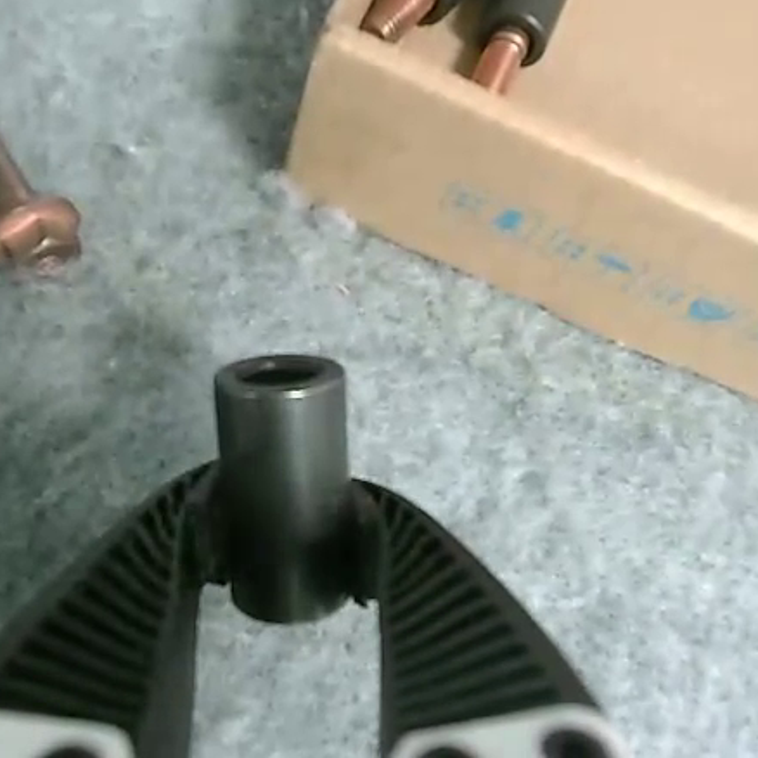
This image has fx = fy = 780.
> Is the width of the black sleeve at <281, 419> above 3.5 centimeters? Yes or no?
No.
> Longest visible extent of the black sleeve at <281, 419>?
3.9 centimeters.
